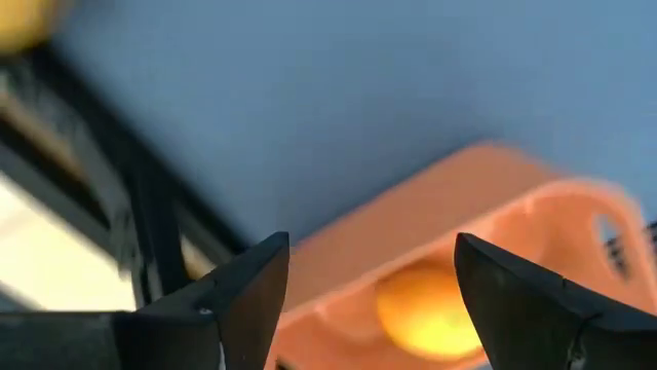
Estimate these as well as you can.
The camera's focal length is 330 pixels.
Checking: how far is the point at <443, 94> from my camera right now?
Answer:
~19.6 centimeters.
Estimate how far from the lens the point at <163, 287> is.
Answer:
~18.4 centimeters.
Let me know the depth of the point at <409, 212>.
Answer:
~19.0 centimeters.
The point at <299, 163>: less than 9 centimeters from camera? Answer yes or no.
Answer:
No.
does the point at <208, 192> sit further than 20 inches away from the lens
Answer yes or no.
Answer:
No.
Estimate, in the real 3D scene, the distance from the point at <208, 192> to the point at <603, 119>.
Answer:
~26.0 centimeters.
